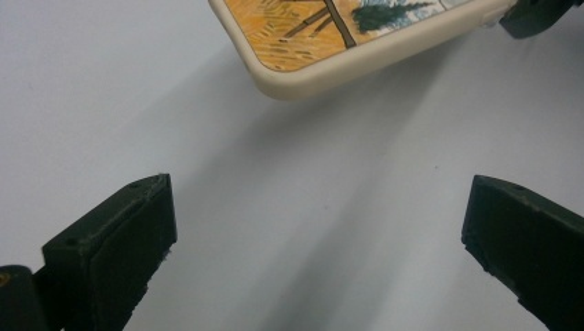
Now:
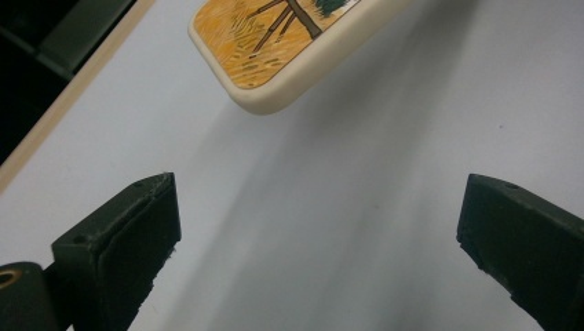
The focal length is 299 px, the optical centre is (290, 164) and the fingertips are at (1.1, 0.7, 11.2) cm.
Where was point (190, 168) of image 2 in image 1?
[148, 128]
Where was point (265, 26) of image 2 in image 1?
[300, 17]
